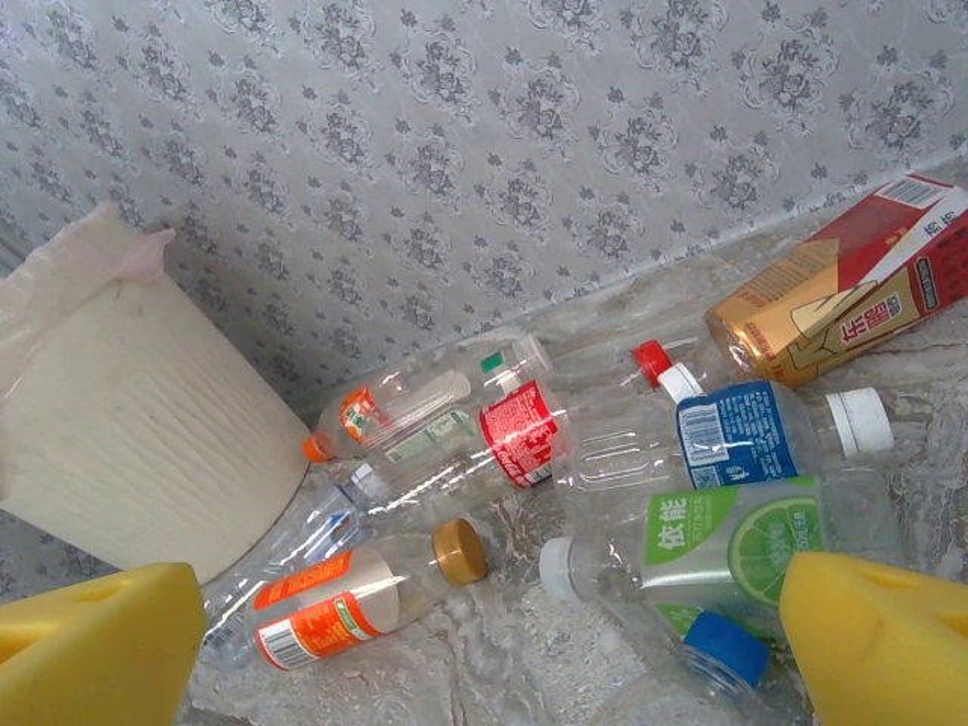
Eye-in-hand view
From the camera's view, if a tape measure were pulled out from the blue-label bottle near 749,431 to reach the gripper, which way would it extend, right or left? left
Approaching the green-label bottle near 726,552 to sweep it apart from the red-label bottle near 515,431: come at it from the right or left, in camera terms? left
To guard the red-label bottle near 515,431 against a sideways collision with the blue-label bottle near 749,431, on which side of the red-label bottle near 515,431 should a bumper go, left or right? right
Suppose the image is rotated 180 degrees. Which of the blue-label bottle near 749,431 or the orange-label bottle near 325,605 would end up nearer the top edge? the orange-label bottle
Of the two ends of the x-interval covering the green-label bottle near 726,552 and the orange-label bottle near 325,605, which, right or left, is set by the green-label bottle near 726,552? right
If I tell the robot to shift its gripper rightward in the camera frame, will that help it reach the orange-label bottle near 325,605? no
